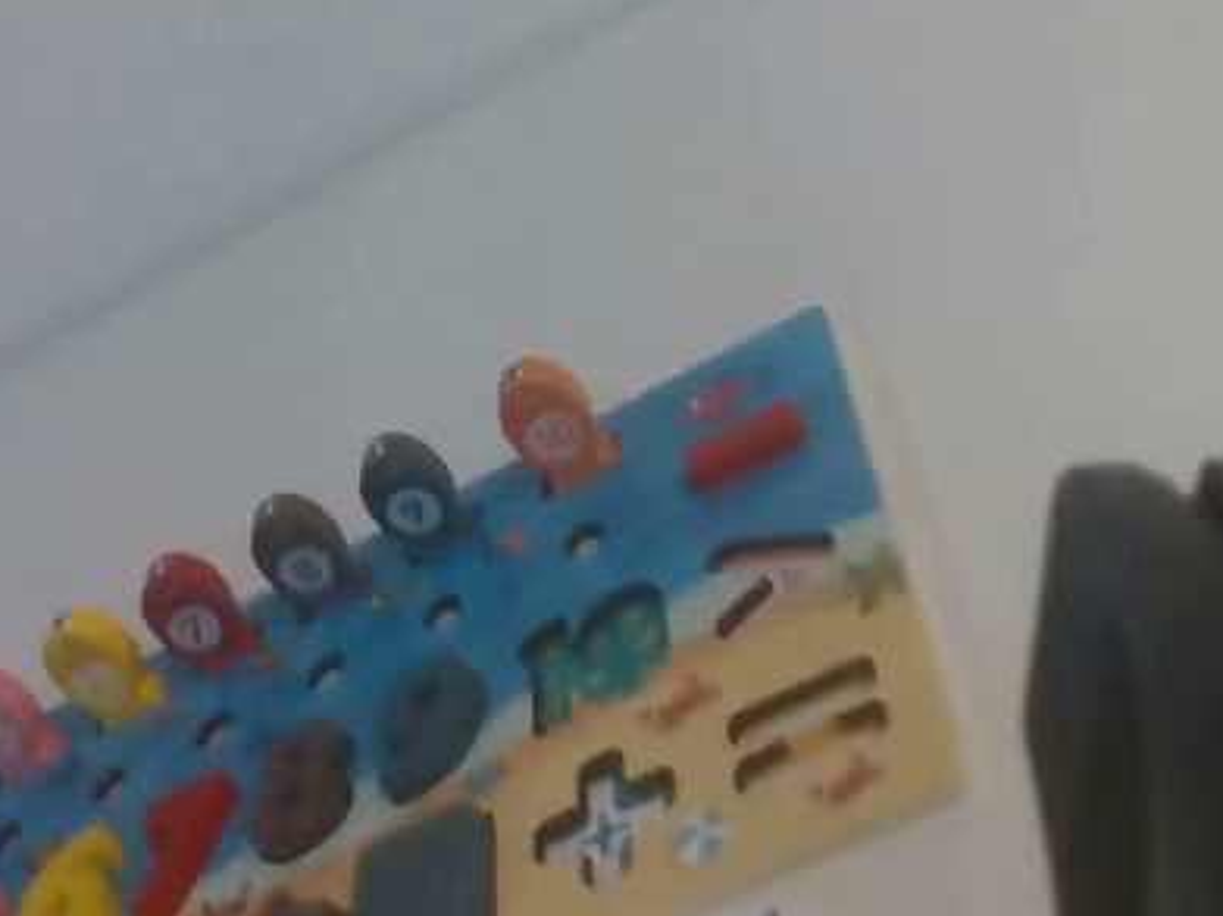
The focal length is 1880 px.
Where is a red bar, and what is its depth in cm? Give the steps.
Pixel: (739, 451)
Edge pixels: (685, 477), (802, 418)
Apparent size = sqrt((802 - 685)**2 + (477 - 418)**2) = 131 px
Physical size ~ 3.2 cm
Depth = focal length * physical size / apparent size = 1880 * 3.2 / 131 = 45.9 cm
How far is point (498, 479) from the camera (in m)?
0.51
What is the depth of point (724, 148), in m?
0.61
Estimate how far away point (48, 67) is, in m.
0.75
